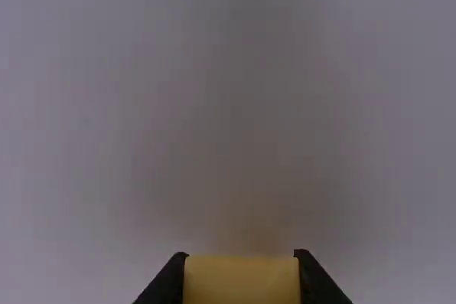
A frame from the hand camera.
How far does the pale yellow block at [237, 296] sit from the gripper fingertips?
0.6 inches
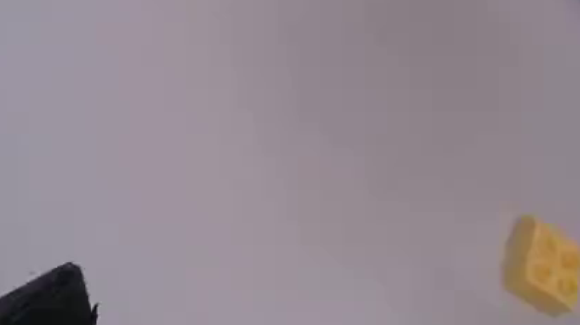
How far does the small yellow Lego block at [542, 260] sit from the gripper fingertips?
9.0 inches
